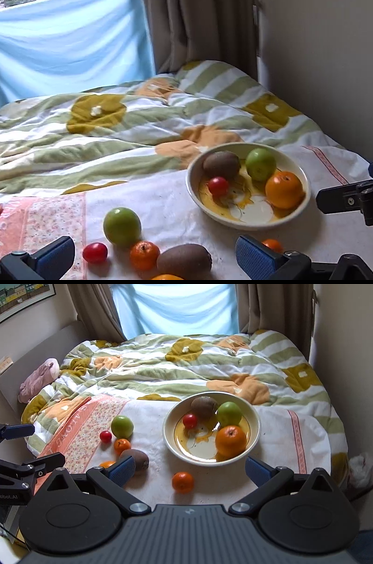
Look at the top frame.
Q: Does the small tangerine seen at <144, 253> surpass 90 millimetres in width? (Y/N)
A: N.
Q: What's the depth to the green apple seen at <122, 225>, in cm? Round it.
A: 35
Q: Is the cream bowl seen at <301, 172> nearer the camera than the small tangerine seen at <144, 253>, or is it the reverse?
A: small tangerine
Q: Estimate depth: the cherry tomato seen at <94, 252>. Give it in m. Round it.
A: 0.34
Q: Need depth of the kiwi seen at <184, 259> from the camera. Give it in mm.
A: 305
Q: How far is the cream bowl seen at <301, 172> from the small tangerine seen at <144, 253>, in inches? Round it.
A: 11
